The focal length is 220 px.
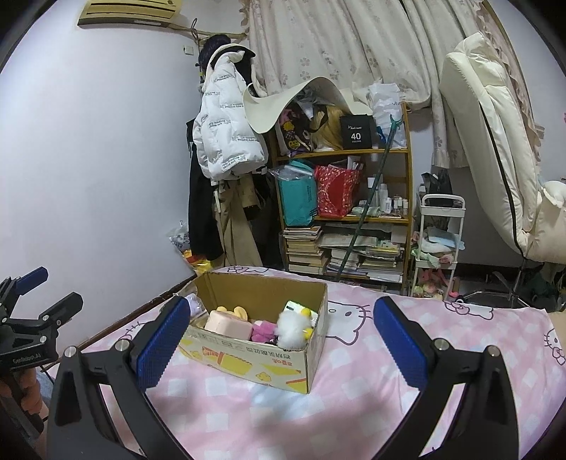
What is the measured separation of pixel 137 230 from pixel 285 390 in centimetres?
117.0

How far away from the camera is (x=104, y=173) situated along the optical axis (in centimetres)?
84.4

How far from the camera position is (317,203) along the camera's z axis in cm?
109.4

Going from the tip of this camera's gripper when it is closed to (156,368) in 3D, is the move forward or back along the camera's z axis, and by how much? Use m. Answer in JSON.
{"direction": "back", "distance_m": 0.064}

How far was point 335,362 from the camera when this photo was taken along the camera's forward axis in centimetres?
30.4

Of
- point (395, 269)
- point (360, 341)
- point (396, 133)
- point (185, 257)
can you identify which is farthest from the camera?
point (185, 257)

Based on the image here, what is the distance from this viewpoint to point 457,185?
0.875 meters

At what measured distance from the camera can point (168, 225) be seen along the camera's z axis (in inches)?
47.71

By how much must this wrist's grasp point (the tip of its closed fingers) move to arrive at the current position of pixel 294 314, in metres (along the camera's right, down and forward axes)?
(0.016, 0.073, 0.157)

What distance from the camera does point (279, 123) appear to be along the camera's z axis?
97.0cm

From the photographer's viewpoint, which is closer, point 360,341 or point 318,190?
point 360,341

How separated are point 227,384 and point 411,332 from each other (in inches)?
12.64

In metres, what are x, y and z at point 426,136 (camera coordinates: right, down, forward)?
(0.792, -0.537, 0.909)

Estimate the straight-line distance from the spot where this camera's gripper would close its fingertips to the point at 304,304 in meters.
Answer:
0.248

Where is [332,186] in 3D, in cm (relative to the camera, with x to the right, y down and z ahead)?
(24.3, -23.3, 101.2)

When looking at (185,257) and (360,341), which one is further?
(185,257)

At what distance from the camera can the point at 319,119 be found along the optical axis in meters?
0.929

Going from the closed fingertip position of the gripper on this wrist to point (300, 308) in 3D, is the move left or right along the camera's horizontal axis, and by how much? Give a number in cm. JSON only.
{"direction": "right", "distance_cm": 2.8}

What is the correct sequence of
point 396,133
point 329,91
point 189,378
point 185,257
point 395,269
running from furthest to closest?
point 185,257
point 395,269
point 329,91
point 396,133
point 189,378

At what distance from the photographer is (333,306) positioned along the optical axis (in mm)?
444

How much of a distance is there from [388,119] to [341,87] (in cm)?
48.2

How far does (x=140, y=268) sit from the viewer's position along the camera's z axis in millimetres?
1076

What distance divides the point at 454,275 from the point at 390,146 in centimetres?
90.2

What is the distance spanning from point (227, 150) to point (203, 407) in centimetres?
84.6

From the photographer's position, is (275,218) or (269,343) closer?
(269,343)

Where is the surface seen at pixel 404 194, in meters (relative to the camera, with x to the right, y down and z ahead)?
(0.677, -0.225, 1.051)

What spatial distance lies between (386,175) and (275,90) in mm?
833
